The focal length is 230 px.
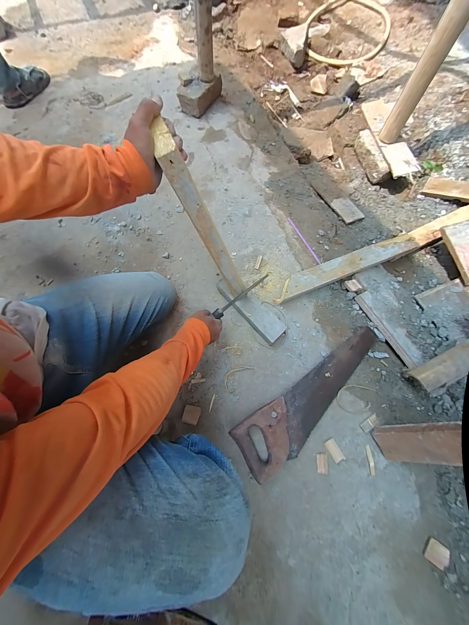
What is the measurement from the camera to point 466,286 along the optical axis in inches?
27.52

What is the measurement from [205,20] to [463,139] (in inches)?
42.79

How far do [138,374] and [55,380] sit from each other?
0.108 m

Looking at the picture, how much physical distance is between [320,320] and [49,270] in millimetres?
851

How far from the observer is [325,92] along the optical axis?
1.204 metres

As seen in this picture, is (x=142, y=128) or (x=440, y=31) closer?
(x=142, y=128)

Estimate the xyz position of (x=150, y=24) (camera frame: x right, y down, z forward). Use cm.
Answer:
(-51.6, -177.0, 143.2)

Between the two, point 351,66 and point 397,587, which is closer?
point 397,587

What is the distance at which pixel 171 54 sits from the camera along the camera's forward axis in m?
1.267

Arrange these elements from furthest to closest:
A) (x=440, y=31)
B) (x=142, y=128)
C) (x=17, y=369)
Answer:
(x=440, y=31)
(x=142, y=128)
(x=17, y=369)

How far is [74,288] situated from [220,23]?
203.0 cm

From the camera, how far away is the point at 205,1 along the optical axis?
78.9cm

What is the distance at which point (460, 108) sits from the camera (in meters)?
0.981

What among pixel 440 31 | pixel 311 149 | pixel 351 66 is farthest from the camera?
pixel 351 66

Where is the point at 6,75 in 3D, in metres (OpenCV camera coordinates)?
(-1.036, -1.078, 1.059)

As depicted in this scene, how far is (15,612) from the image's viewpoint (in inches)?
20.14

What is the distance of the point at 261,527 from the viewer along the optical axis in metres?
0.494

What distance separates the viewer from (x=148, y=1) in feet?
5.124

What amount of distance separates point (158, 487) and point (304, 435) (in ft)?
1.268

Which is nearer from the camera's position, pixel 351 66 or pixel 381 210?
pixel 381 210

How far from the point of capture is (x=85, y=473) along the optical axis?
0.688 ft

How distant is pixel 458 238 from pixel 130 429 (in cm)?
98.1

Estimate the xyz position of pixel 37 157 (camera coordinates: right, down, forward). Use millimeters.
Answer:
(-242, -190, 286)
